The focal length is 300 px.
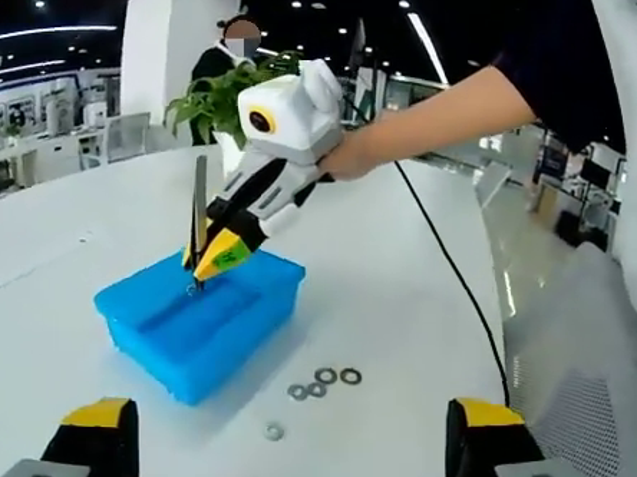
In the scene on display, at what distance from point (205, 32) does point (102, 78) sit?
3455 millimetres

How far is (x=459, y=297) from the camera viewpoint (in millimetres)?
393

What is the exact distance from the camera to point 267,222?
9.39 inches

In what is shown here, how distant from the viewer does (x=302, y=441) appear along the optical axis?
0.586 ft

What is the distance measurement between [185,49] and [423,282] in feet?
11.281

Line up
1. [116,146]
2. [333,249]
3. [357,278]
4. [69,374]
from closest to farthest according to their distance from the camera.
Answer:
[69,374], [357,278], [333,249], [116,146]

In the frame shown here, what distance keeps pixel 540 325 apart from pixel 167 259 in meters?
0.438

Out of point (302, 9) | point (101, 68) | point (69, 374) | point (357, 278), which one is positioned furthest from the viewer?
point (101, 68)

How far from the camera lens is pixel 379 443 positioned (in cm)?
18.4

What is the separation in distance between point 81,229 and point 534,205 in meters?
6.190

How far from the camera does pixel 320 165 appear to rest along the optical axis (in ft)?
0.897

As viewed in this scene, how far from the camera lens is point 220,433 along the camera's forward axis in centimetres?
17.2

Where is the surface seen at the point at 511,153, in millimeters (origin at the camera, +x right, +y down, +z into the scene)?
(3826, -1746, 4968)

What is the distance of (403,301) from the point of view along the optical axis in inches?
14.33

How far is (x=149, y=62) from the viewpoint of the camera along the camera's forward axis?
2543 mm

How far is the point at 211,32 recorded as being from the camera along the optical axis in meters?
2.780

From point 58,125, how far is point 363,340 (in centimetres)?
352.5

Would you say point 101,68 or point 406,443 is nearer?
point 406,443

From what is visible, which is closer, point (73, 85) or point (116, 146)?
point (116, 146)

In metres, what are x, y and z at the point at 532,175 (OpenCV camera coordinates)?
(4.272, -1.351, 4.846)

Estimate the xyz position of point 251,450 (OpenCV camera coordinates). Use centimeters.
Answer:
(-4.3, 14.3, 16.5)

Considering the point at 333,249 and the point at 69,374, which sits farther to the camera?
the point at 333,249

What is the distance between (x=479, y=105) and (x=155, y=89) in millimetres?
3373
